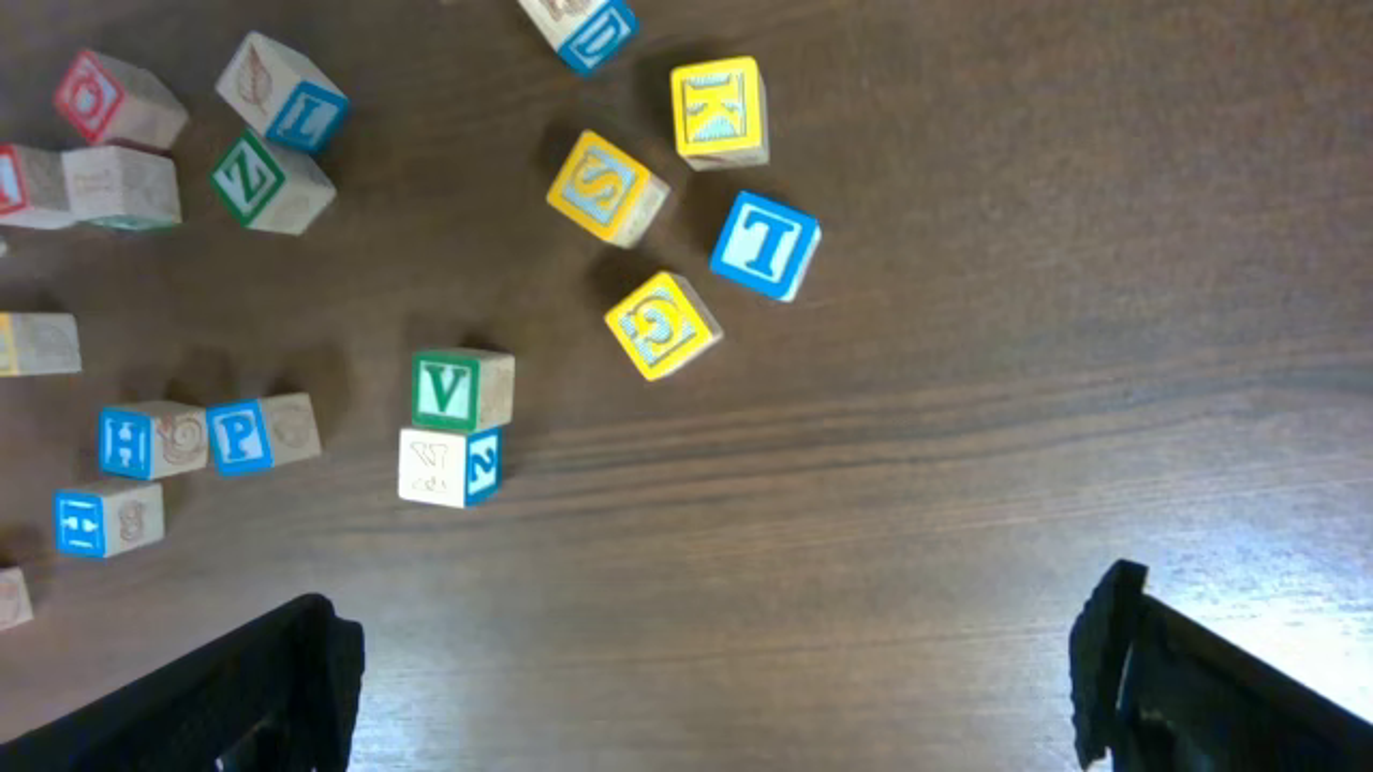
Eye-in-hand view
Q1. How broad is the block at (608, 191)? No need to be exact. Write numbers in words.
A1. four centimetres

